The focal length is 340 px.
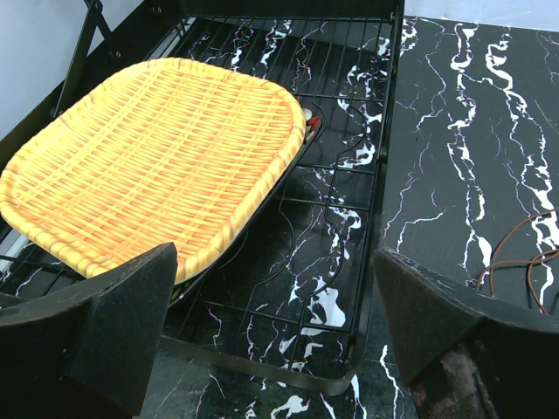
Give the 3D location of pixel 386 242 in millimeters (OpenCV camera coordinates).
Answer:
(80, 22, 258)

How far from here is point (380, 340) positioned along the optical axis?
0.22 m

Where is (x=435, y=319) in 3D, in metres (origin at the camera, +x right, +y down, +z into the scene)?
(0.043, 0.030, 0.094)

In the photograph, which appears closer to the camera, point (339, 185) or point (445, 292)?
point (445, 292)

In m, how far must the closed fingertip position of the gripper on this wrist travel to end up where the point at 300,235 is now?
0.12

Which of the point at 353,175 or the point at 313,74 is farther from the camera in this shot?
the point at 313,74

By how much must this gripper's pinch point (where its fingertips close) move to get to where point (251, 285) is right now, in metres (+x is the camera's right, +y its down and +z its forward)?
(-0.019, 0.032, 0.092)

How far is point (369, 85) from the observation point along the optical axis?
14.32 inches

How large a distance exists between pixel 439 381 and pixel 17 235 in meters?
0.31

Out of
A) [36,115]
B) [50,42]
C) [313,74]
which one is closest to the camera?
[36,115]

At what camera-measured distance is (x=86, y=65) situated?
12.14 inches

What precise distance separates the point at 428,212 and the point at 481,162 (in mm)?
80

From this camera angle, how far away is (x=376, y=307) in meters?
0.23

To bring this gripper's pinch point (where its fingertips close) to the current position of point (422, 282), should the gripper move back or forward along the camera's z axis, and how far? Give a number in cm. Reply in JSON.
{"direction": "back", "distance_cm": 4.7}

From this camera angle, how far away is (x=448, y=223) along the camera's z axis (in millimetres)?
266

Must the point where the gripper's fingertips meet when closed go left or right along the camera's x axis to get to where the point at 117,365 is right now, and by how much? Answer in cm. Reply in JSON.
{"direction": "left", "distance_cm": 4.4}

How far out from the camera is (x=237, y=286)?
0.24 m

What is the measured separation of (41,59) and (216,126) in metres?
0.18

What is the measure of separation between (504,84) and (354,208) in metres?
0.24

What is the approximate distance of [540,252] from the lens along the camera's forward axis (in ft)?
0.82

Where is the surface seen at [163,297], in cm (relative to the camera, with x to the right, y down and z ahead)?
(-4.6, 3.3, 13.3)

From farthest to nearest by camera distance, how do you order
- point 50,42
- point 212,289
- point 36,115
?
point 50,42
point 36,115
point 212,289

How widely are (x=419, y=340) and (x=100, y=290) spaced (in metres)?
0.09

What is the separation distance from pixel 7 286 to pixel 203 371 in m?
0.16

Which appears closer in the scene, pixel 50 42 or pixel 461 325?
pixel 461 325

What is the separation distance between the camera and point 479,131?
323mm

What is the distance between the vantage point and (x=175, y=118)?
0.936 ft
